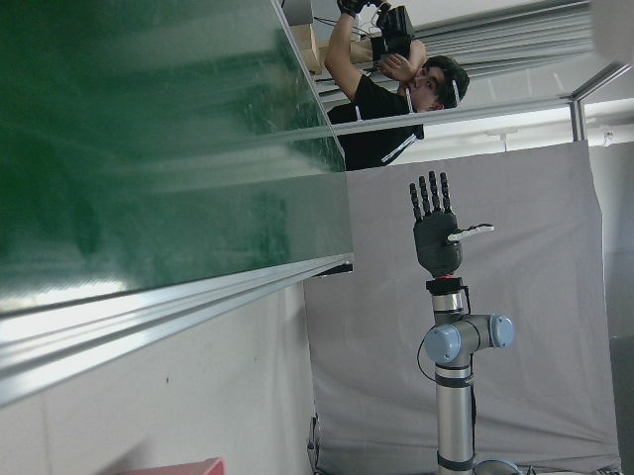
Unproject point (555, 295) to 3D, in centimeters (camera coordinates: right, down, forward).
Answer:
(73.0, 18.0, 140.8)

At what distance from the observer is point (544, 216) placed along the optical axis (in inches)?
55.72

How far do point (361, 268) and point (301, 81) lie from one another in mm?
963

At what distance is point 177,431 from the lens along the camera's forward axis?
58.5 cm

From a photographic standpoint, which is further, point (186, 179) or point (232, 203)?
point (232, 203)

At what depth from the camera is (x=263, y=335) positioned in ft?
3.294

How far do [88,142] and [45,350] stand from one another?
5.9 centimetres

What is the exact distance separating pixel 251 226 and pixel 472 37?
2.613 metres

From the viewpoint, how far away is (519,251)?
4.676 feet

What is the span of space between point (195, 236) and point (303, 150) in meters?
0.367

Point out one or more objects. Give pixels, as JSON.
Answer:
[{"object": "person", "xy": [381, 89]}]

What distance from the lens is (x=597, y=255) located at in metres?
1.393

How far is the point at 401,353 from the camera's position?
147.7cm

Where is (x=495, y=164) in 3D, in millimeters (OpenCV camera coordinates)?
(558, -228, 1437)

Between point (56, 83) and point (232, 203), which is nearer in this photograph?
point (56, 83)

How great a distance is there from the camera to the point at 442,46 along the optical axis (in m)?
2.579

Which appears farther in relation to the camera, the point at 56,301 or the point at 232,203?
the point at 232,203

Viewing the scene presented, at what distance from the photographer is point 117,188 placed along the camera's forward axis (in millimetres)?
145
